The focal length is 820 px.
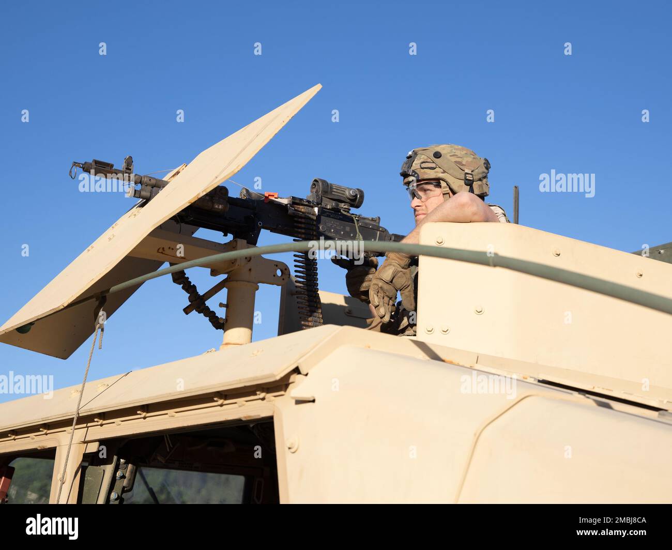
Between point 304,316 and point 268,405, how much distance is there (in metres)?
2.56

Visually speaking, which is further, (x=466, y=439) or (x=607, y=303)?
(x=607, y=303)

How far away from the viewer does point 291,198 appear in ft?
18.0

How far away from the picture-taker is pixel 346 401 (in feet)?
8.27

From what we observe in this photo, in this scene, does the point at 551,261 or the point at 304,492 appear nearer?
the point at 304,492

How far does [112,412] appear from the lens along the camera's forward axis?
351 cm

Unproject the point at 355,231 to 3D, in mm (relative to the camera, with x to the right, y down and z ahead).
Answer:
(137, -305, 5805)

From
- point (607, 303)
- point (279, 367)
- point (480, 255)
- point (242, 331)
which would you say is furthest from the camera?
point (242, 331)

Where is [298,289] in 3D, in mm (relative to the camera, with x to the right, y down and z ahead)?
(-246, 95, 5316)

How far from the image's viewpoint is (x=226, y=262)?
4844mm

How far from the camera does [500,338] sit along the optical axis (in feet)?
11.3

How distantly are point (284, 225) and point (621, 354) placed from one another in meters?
2.57

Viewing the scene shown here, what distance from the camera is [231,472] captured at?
16.8ft

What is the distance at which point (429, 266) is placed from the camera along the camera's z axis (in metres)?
3.68

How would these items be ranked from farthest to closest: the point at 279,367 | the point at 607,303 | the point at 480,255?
1. the point at 607,303
2. the point at 279,367
3. the point at 480,255

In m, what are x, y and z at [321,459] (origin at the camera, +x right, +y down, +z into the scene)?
(-0.04, 0.55, 2.45)

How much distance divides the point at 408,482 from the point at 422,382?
38 centimetres

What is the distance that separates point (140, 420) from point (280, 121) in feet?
5.17

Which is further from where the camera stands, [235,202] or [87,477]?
[235,202]

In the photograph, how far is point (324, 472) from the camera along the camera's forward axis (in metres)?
2.42

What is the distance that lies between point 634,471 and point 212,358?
195 centimetres

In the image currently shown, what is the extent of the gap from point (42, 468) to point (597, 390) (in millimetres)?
3375

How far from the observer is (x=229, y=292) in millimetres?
4910
